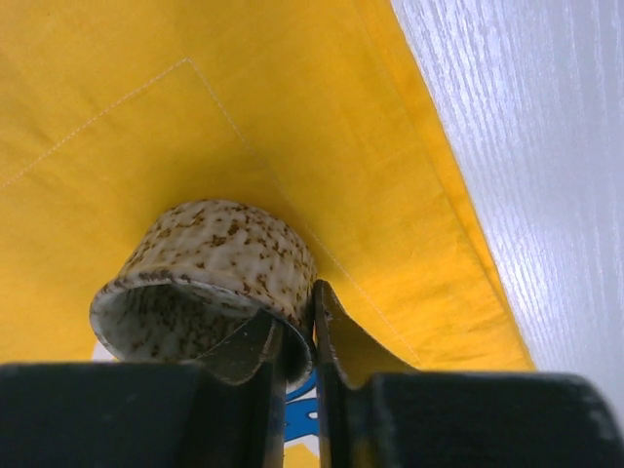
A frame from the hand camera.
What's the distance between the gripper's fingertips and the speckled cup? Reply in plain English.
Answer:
The speckled cup is 2.0 inches away.
